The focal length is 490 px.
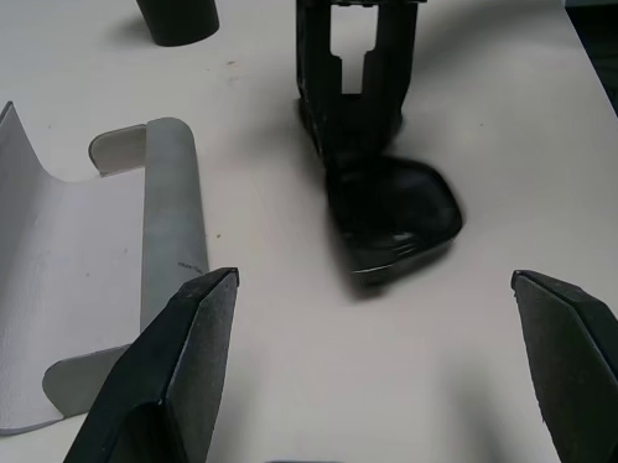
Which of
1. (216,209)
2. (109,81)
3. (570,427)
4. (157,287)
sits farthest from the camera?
(109,81)

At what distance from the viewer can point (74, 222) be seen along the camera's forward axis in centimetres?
25.6

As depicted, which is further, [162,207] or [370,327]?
[162,207]

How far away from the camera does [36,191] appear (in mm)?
259

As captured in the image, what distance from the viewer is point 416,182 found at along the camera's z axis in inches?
8.32

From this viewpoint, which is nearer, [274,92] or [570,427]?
[570,427]

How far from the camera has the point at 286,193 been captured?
245 mm

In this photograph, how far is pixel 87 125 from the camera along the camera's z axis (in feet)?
1.102

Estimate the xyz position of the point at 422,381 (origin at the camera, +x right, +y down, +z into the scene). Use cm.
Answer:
(3.8, 5.0, 16.0)

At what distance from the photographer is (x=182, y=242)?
0.197 meters

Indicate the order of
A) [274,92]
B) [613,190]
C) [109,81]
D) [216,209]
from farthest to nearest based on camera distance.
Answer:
[109,81]
[274,92]
[216,209]
[613,190]

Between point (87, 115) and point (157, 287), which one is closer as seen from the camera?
point (157, 287)

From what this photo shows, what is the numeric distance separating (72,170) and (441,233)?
0.732 ft

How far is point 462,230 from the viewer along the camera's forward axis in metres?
0.206

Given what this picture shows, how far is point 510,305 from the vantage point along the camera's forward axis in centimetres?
17.5

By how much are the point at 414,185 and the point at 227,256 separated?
0.290 ft

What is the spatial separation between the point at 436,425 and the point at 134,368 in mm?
102

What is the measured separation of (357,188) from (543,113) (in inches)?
4.88

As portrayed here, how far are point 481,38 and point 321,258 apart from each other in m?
0.227

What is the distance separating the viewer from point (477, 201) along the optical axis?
21.8 centimetres

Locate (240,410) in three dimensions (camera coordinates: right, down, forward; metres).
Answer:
(-0.023, 0.060, 0.164)

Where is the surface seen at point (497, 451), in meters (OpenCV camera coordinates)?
(0.055, 0.064, 0.140)

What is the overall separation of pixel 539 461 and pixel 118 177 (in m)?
0.245
